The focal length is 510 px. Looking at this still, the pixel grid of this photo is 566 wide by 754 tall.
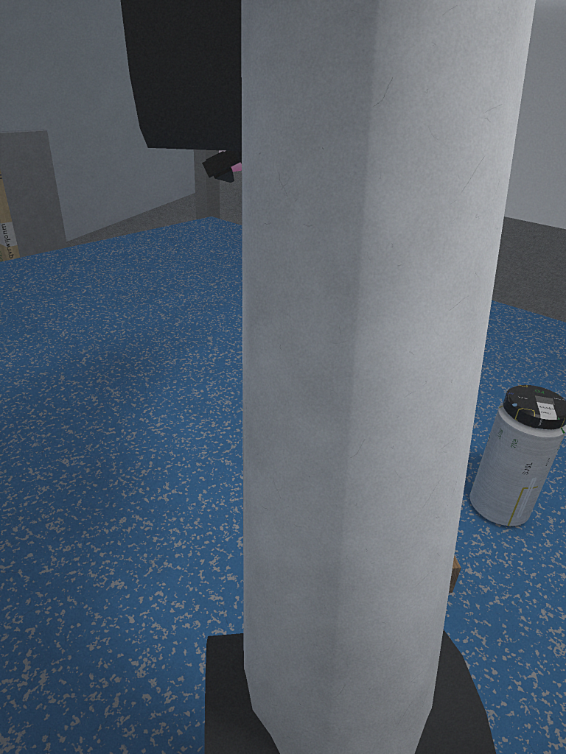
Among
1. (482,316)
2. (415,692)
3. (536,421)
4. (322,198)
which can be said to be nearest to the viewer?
(322,198)

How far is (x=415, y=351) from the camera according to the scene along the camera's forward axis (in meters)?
0.135

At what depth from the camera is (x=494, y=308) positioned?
103.1 cm

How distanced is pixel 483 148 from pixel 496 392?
0.691 metres

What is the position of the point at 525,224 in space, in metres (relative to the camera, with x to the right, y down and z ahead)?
(2.044, -1.281, 4.285)

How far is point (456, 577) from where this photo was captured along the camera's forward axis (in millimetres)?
450

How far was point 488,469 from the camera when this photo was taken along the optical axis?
0.514 metres

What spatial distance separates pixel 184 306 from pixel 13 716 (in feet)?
2.335

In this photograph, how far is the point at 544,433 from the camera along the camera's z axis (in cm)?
46.6

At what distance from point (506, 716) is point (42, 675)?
347mm

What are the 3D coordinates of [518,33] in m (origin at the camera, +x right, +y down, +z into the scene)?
(0.057, -0.084, 0.124)

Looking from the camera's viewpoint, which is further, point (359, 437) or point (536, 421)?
point (536, 421)

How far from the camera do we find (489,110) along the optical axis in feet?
0.404

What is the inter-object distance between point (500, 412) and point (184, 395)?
0.410 metres

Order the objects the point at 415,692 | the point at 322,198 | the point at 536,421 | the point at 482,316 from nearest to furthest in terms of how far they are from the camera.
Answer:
the point at 322,198, the point at 482,316, the point at 415,692, the point at 536,421

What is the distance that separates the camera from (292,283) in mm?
136

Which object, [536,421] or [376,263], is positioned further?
[536,421]

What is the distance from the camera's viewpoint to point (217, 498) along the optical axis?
21.53 inches

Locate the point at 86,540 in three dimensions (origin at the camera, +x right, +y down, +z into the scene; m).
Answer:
(-0.190, 0.158, 0.491)

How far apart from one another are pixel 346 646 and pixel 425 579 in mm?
33

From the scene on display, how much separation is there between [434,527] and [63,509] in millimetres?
463

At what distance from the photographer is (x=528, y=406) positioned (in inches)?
18.52

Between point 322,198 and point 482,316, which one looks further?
point 482,316
